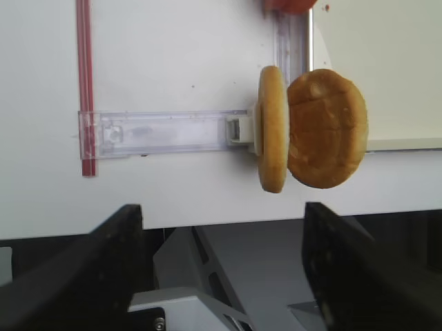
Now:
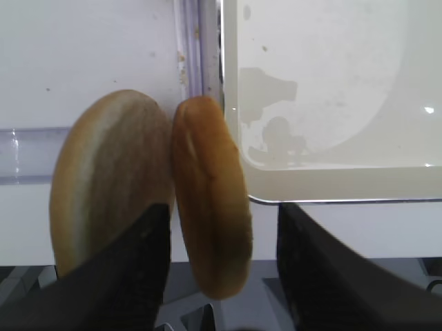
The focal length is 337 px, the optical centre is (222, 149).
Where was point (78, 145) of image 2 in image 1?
[275, 75]
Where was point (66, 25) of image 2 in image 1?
[209, 46]
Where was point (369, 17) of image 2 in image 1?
[378, 46]
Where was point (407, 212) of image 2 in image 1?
[418, 173]
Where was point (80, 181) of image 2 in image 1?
[283, 88]
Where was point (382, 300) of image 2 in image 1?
on the gripper
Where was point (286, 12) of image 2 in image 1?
[334, 42]
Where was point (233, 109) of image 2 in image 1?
hidden
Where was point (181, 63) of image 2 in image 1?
hidden
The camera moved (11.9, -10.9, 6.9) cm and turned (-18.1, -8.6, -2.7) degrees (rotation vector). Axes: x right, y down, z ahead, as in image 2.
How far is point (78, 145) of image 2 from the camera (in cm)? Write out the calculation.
Match in image 1: (275, 75)
Lens distortion: small
Corrected for the turn = (275, 75) rotated by (18.1, 8.6, 2.7) degrees = (347, -51)
Parallax in x = 347 - 78 = 269 px
Pixels from centre = 347 - 222 = 125 px
Depth = (focal length * move right - pixels from centre * move ahead) / parallax = (337 * 11.9 - 125 * 6.9) / 269 = (4010.3 - 862.5) / 269 = 3147.8 / 269 = 11.7 cm
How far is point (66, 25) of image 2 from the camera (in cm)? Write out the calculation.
Match in image 1: (209, 46)
Lens distortion: small
Corrected for the turn = (209, 46) rotated by (18.1, 8.6, 2.7) degrees = (271, -89)
Parallax in x = 271 - 66 = 205 px
Pixels from centre = 271 - 222 = 49 px
Depth = (focal length * move right - pixels from centre * move ahead) / parallax = (337 * 11.9 - 49 * 6.9) / 205 = (4010.3 - 338.1) / 205 = 3672.2 / 205 = 17.9 cm
